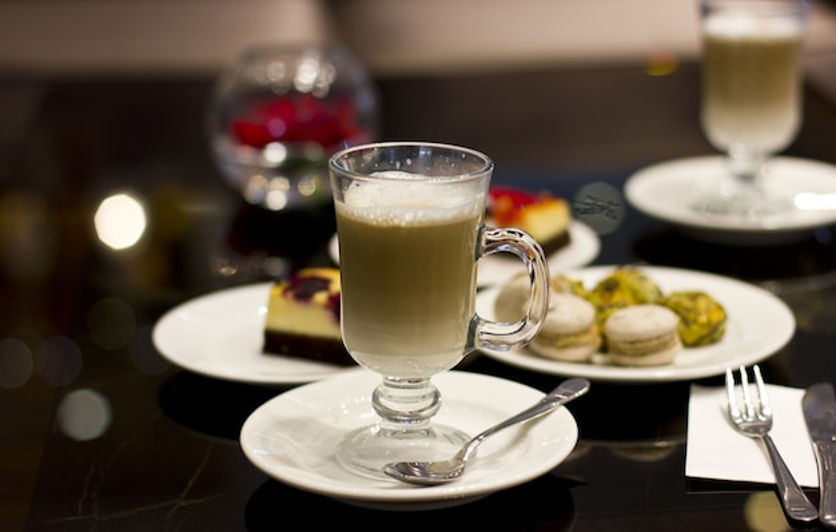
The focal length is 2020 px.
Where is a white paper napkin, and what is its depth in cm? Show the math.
Pixel: (743, 449)
Endpoints: (688, 433), (812, 448)
Size in the image = √((812 − 688)² + (448 − 433)²) = 125 px
Actual size ≈ 6.0 cm
Depth = focal length × actual size / size in the image = 2020 × 6.0 / 125 = 97.0 cm
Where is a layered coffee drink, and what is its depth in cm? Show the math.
Pixel: (407, 273)
Endpoints: (405, 374), (407, 174)
Size in the image = √((407 − 405)² + (374 − 174)²) = 200 px
Actual size ≈ 9.2 cm
Depth = focal length × actual size / size in the image = 2020 × 9.2 / 200 = 92.9 cm
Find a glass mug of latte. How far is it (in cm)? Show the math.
Pixel: (417, 288)
Endpoints: (409, 459), (425, 143)
Size in the image = √((425 − 409)² + (459 − 143)²) = 316 px
Actual size ≈ 14.5 cm
Depth = focal length × actual size / size in the image = 2020 × 14.5 / 316 = 92.7 cm
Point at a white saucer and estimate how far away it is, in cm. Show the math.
Pixel: (347, 407)
Endpoints: (241, 441), (577, 436)
Size in the image = √((577 − 241)² + (441 − 436)²) = 336 px
Actual size ≈ 15.6 cm
Depth = focal length × actual size / size in the image = 2020 × 15.6 / 336 = 93.8 cm
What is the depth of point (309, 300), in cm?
110.0
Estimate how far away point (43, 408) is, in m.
1.046
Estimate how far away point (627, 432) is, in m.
0.987
